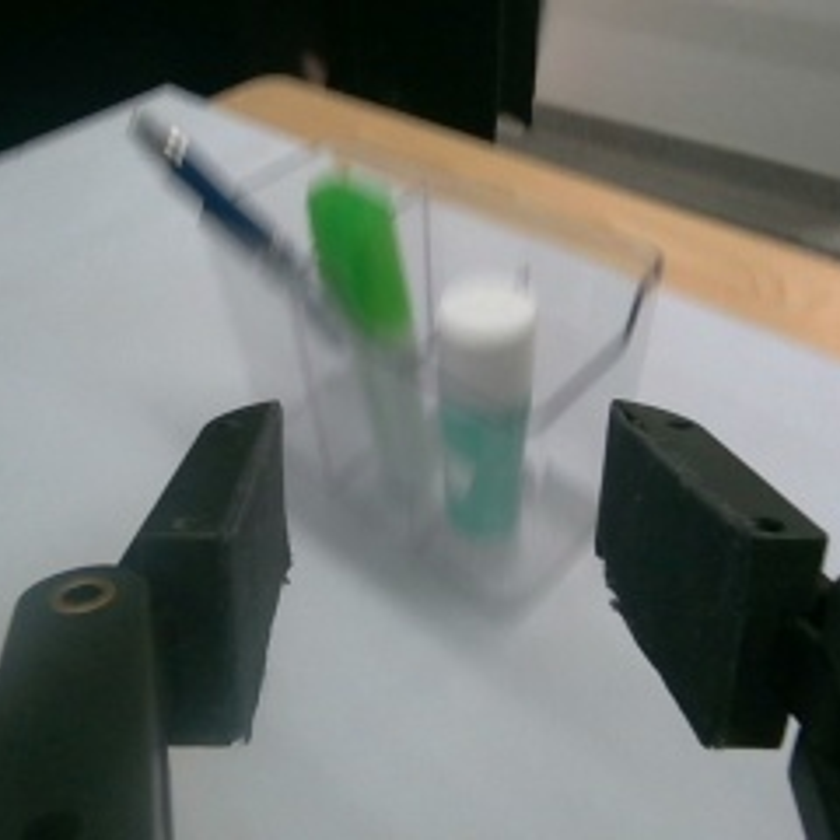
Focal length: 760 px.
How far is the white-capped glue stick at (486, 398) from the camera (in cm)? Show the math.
Physical size ≈ 8.1 cm
Edges: (486, 278), (486, 540)
Size in the image = 540 - 278 = 262 px
Depth = focal length * physical size / size in the image = 760 * 8.1 / 262 = 23.5 cm
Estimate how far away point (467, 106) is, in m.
1.404
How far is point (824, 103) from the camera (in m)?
1.423
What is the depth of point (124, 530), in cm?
27.9
